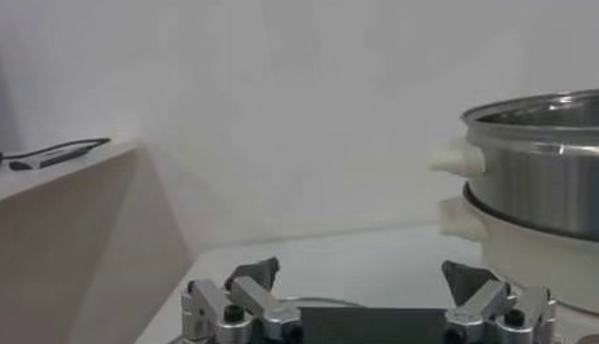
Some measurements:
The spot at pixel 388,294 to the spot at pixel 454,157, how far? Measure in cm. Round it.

25

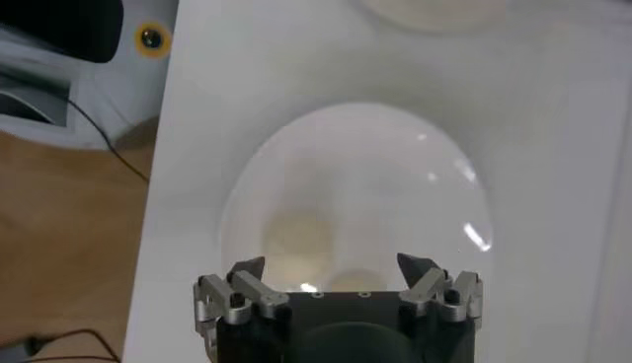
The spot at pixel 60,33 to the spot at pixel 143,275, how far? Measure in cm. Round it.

71

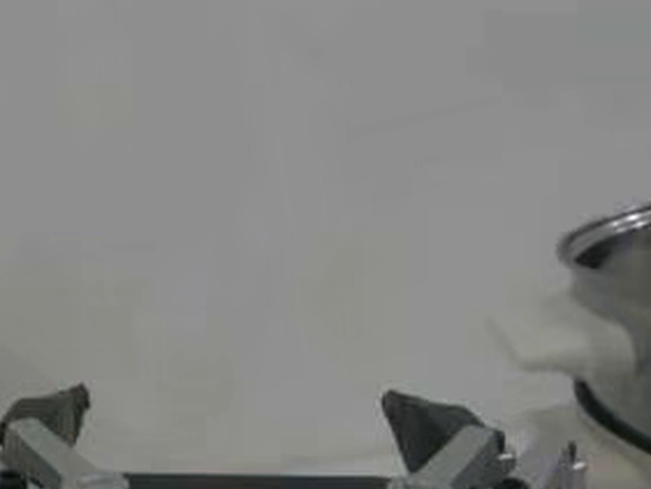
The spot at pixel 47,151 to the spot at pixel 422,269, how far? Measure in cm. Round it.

36

